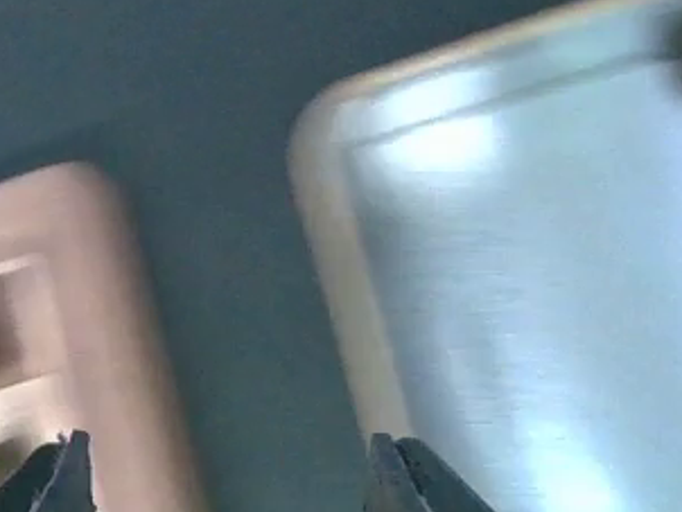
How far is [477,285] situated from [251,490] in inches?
3.20

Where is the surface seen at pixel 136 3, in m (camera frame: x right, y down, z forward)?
(-0.064, -0.080, 0.268)

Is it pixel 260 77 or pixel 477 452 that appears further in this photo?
pixel 260 77

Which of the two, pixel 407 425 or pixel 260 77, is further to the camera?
pixel 260 77

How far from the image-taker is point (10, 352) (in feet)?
0.742

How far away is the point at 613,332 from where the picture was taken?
0.787 ft

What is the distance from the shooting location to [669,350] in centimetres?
23.8

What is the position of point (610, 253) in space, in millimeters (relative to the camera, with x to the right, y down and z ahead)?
(69, -1, 243)

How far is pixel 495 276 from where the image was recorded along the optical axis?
24.4cm

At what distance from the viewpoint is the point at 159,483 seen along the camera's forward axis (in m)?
0.218

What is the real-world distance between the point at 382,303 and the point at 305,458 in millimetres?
46

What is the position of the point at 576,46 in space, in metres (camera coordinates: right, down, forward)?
(0.057, -0.051, 0.222)

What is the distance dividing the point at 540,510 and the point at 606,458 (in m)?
0.021

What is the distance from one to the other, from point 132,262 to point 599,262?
0.126 m

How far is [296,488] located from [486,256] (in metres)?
0.080

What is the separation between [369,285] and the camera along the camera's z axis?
247mm

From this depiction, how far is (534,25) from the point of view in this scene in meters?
0.203

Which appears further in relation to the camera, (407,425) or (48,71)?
(48,71)

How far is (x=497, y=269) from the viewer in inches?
9.63

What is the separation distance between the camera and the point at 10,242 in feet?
0.760

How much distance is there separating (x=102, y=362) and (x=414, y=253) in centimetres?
8.8
